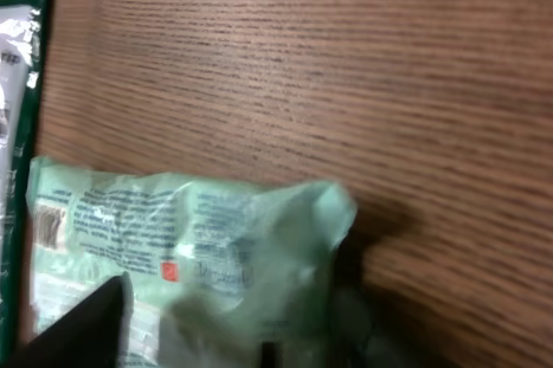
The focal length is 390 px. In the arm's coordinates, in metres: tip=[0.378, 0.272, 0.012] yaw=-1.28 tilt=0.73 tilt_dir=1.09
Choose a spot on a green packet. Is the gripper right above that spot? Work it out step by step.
Green packet: pixel (220, 244)
Spot straight below the gripper: (235, 292)
Offset right in the image ≈ -0.004 m
Offset up in the image ≈ 0.012 m
Image right, in the arm's axes = (cos(yaw), sin(yaw)) = (cos(-1.28), sin(-1.28)) = (0.287, -0.958)
Image up, in the arm's axes = (-sin(yaw), cos(yaw)) = (0.958, 0.287)
Move = offset right · image right + offset up · image up = -0.004 · (0.287, -0.958) + 0.012 · (0.958, 0.287) = (0.010, 0.007) m
Goal = tip + move = (0.378, 0.272) + (0.010, 0.007) = (0.388, 0.279) m
Length of the move = √(0.010² + 0.007²) = 0.012 m
Lined up (within 0.02 m)? 0.012 < 0.02, so yes
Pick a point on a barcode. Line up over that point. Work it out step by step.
Barcode: pixel (50, 214)
Spot straight below the gripper: (235, 292)
Offset right in the image ≈ -0.091 m
Offset up in the image ≈ 0.014 m
Image right, in the arm's axes = (cos(yaw), sin(yaw)) = (cos(-1.28), sin(-1.28)) = (0.287, -0.958)
Image up, in the arm's axes = (-sin(yaw), cos(yaw)) = (0.958, 0.287)
Move = offset right · image right + offset up · image up = -0.091 · (0.287, -0.958) + 0.014 · (0.958, 0.287) = (-0.013, 0.091) m
Goal = tip + move = (0.378, 0.272) + (-0.013, 0.091) = (0.365, 0.363) m
Length of the move = √((-0.013)² + 0.091²) = 0.092 m
Lined up to begin with (within 0.02 m)? 0.092 ≥ 0.02, so no
